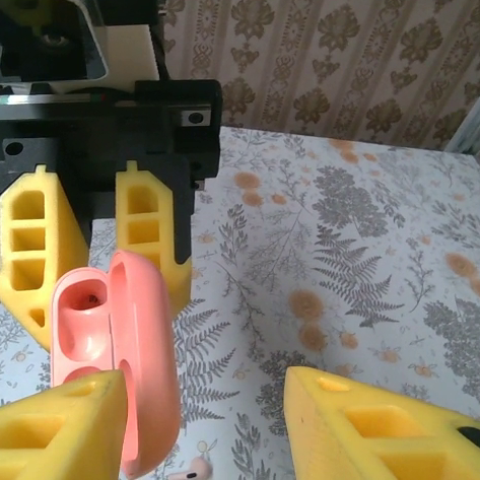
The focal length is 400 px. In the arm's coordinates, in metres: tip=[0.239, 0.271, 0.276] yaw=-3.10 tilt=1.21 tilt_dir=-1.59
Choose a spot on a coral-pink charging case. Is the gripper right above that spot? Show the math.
Coral-pink charging case: at (112, 320)
Where the gripper would land: below the picture
Error right in the picture ~ -0.026 m
Error up in the picture ~ 0.025 m
Picture right, in the arm's axes = (cos(yaw), sin(yaw)) = (cos(-3.10), sin(-3.10)) = (-0.999, -0.042)
Picture up, in the arm's axes = (-sin(yaw), cos(yaw)) = (0.042, -0.999)
Move = error right * picture right + error up * picture up = -0.026 * (-0.999, -0.042) + 0.025 * (0.042, -0.999) = (0.027, -0.024) m
New position = tip + move = (0.239, 0.271) + (0.027, -0.024) = (0.266, 0.247) m
Length of the move = sqrt(0.027**2 + (-0.024)**2) = 0.036 m
Lined up (within 0.02 m)? 0.036 >= 0.02, so no
